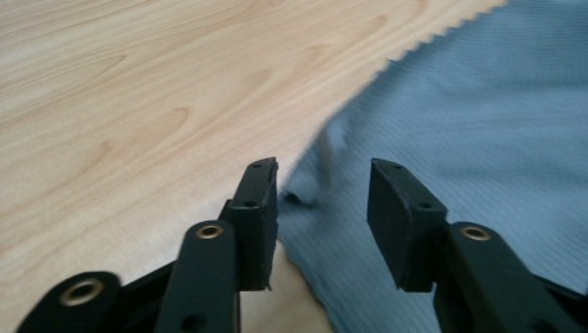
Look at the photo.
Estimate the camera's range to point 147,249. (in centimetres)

12.4 centimetres

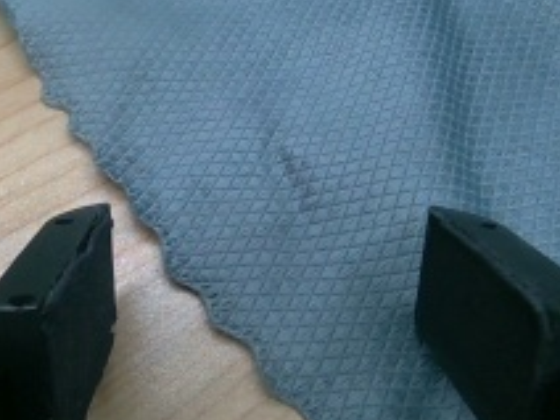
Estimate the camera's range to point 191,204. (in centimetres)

11.9 centimetres

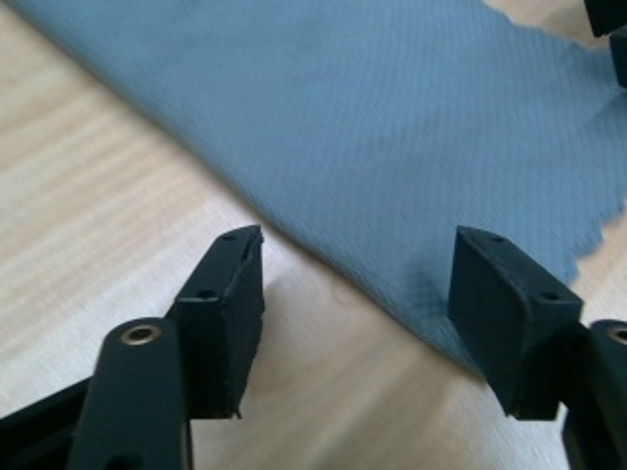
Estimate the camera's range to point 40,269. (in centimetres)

11.5 centimetres

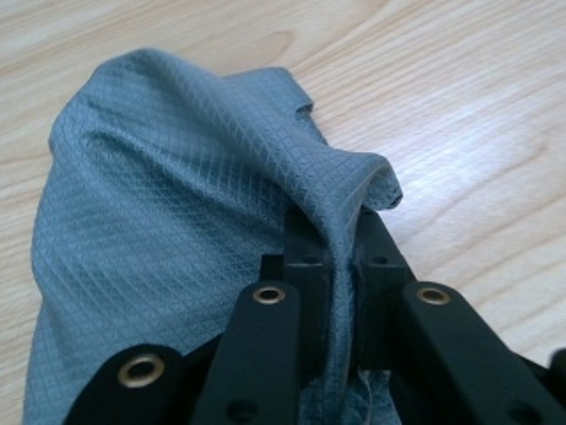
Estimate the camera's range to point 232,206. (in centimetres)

10.4 centimetres

